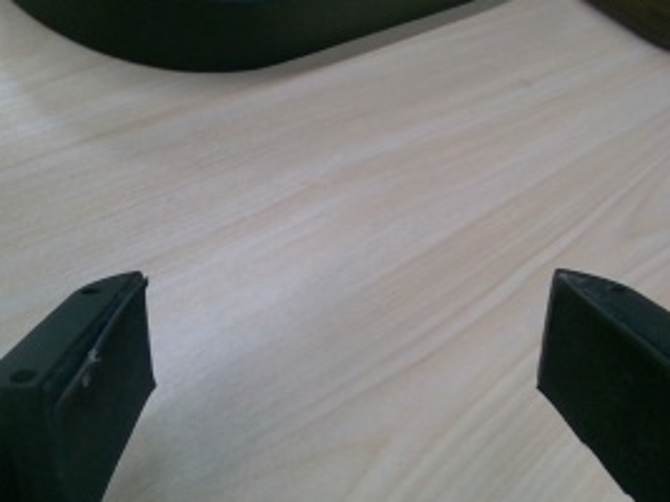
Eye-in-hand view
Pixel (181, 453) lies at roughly 5.0 inches from the camera.
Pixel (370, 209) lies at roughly 7.3 inches from the camera.
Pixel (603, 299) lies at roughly 3.4 inches from the camera.
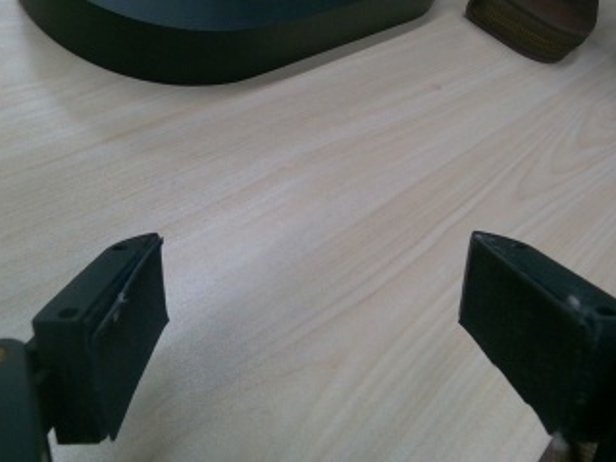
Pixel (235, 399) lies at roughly 5.1 inches from the camera.
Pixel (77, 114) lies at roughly 6.4 inches from the camera.
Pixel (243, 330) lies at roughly 5.6 inches from the camera.
